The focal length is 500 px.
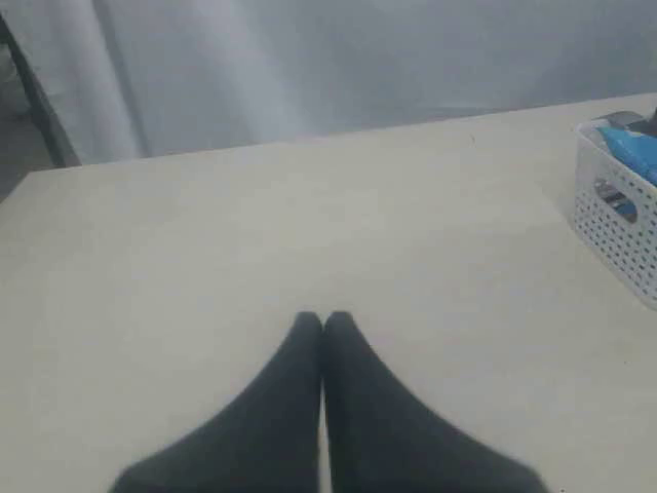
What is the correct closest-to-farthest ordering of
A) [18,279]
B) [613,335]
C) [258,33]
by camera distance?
1. [613,335]
2. [18,279]
3. [258,33]

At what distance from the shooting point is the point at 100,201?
0.60 m

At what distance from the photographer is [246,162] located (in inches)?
25.78

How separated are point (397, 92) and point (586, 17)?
0.941ft

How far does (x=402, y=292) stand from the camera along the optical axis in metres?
0.41

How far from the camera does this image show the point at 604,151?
0.38 m

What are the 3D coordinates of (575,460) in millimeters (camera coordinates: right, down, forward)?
(138, 131, 282)

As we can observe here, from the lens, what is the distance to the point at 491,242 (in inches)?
17.97

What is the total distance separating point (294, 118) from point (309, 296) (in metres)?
0.38

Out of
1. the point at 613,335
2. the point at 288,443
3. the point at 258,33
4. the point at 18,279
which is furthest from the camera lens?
the point at 258,33

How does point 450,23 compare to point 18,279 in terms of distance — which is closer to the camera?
point 18,279

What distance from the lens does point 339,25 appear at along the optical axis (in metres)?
0.67

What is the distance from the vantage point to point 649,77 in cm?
79.5

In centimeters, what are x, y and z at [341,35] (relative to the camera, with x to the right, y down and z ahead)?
(2.0, -25.2, 68.0)

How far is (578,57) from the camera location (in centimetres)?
75.8

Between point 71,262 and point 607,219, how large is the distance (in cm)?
48.4

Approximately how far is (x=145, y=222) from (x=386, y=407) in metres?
0.52

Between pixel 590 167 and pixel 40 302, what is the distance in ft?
1.58

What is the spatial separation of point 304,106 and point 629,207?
0.45m

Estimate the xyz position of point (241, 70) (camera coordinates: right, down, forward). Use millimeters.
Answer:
(-114, -207, 683)

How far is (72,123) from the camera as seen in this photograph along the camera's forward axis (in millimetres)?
703

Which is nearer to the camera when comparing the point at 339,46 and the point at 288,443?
the point at 288,443
